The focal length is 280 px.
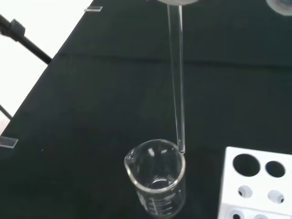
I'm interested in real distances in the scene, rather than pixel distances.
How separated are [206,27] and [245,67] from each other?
0.509 ft

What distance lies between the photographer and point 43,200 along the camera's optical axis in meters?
0.42

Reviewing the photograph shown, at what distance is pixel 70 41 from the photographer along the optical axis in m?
0.68

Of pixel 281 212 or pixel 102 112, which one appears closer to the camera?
pixel 281 212

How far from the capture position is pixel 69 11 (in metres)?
0.78

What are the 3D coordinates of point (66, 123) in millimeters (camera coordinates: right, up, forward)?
(-148, -26, 513)

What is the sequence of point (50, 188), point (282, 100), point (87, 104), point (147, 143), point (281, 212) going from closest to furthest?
1. point (281, 212)
2. point (147, 143)
3. point (50, 188)
4. point (282, 100)
5. point (87, 104)

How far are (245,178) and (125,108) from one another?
0.878 ft

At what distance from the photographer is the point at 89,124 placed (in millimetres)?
505

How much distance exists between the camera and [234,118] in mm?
471

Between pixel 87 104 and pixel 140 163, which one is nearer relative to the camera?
pixel 140 163

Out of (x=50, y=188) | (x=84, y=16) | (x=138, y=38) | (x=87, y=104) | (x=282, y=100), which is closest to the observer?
(x=50, y=188)

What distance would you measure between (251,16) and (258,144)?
0.35 metres

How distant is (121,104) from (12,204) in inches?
9.45

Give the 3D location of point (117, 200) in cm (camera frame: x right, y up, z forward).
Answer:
(-4.3, -13.3, 40.7)

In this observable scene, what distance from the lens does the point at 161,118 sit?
1.614ft

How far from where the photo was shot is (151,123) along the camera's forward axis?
0.49m

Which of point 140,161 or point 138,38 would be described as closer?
point 140,161

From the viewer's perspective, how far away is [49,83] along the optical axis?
0.59m

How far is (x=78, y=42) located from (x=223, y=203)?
0.52 m

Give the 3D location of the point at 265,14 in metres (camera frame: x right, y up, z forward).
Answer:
(0.268, 0.218, 0.643)

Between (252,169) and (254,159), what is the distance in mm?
12

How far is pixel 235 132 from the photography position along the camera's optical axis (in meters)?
0.46
